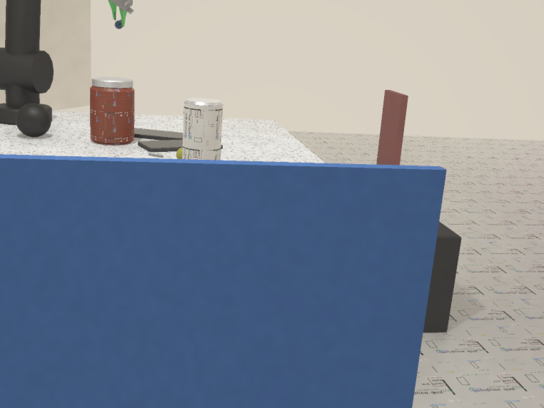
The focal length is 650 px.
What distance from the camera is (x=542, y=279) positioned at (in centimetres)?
270.6

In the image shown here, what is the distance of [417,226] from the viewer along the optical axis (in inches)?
31.74

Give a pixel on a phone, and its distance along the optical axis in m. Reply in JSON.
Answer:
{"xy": [157, 134], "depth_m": 1.402}

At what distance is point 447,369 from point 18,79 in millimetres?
1410

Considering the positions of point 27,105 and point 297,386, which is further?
point 27,105

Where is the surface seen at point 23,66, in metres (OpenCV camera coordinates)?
(-0.537, -0.296, 1.412)

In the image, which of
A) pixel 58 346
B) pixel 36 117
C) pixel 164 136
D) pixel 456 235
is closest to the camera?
pixel 58 346

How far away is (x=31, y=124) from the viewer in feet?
4.219

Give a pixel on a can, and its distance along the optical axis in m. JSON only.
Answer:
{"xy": [202, 129], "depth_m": 1.087}

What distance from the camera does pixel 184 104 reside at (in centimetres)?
109.6

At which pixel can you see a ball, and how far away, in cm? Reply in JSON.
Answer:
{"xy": [33, 120], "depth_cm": 128.5}

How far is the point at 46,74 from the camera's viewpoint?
1468mm

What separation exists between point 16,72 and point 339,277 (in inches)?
37.66

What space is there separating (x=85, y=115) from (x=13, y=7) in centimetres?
31.3

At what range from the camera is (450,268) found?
2.102 metres

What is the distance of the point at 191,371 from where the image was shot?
2.640 ft

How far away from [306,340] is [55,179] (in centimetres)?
36.0

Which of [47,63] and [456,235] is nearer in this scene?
[47,63]

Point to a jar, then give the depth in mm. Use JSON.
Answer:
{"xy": [112, 110], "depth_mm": 1275}

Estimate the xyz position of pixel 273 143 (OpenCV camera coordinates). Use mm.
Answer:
(2, -132, 1435)

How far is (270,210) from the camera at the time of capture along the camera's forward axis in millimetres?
765
